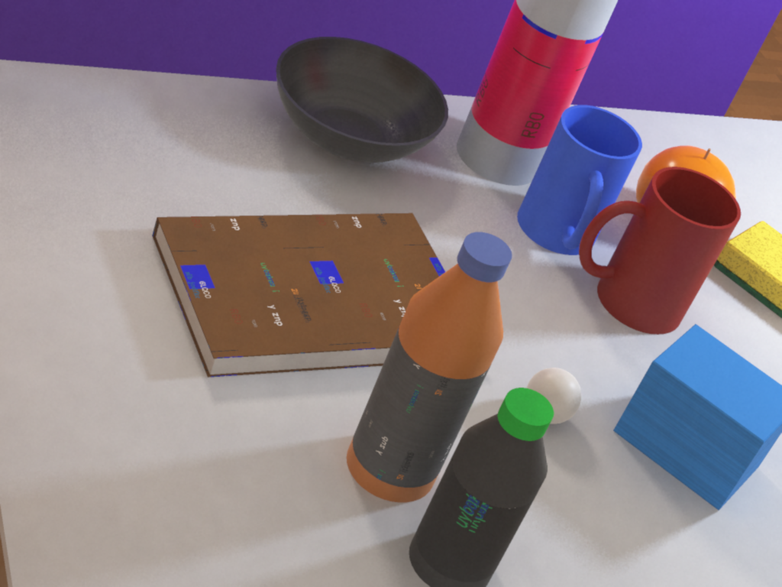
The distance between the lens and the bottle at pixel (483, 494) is 0.92 m.
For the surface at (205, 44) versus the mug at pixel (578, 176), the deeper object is the surface at (205, 44).
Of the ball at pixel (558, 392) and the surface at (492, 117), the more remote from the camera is the surface at (492, 117).
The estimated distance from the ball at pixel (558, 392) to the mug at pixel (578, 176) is 0.21 m.
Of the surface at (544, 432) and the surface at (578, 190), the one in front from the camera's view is the surface at (544, 432).
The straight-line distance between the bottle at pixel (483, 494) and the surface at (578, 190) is 0.39 m.
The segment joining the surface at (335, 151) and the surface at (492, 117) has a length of 0.14 m.
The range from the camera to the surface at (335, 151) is 1.26 m.
